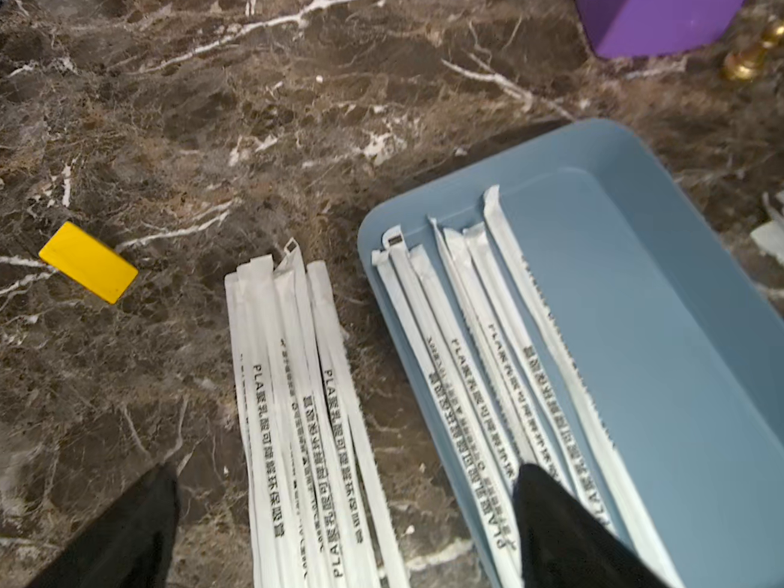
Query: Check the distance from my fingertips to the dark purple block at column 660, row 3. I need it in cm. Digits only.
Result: 36.4
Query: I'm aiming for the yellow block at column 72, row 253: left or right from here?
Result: left
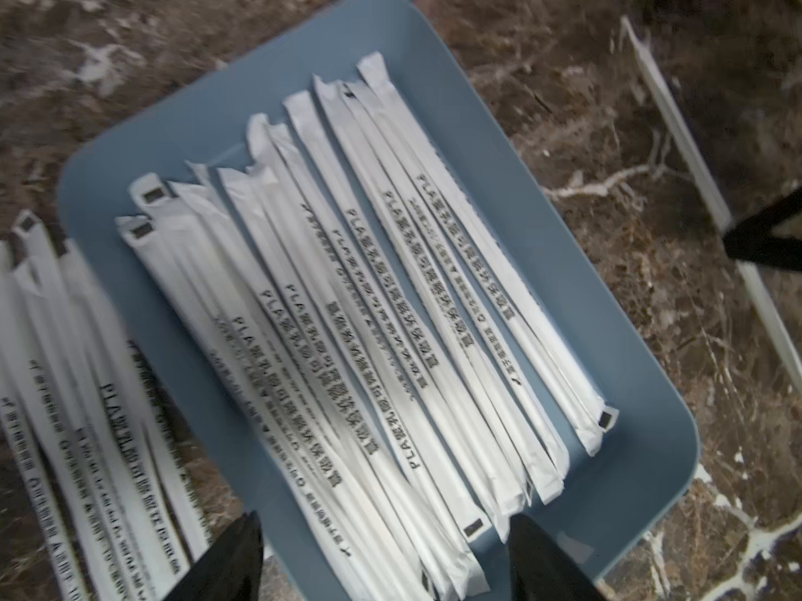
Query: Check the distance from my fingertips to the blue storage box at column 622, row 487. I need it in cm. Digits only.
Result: 16.0
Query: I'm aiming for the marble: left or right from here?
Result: right
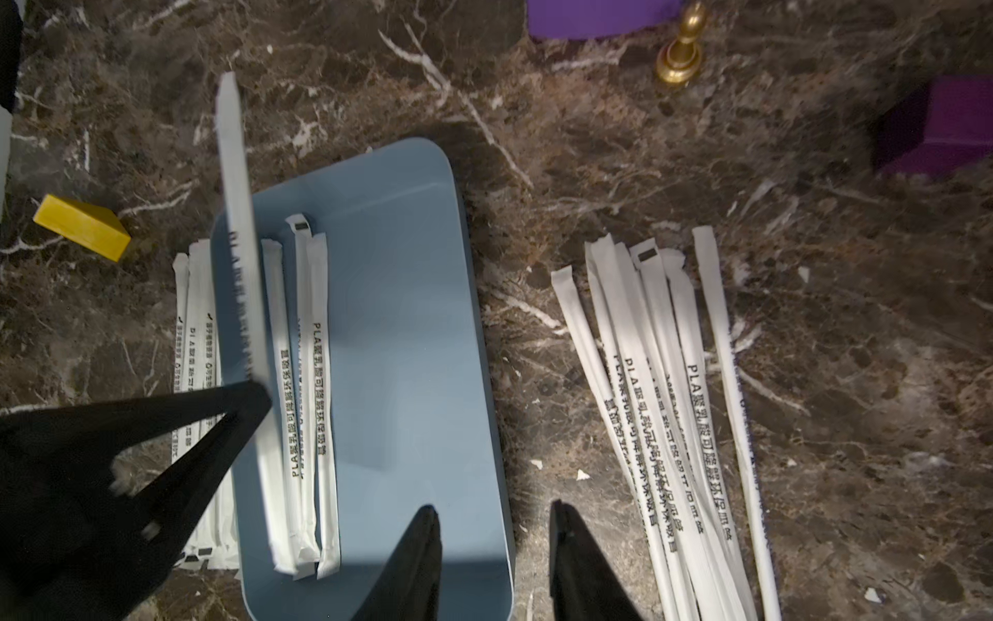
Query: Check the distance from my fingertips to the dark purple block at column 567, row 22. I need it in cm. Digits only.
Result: 24.4
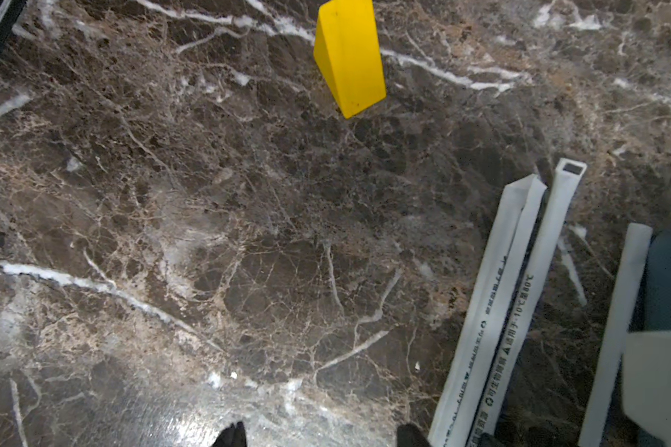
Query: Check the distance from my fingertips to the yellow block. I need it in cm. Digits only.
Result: 17.1
